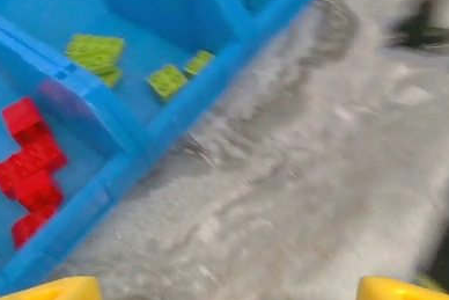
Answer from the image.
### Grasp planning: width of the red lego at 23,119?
33 millimetres

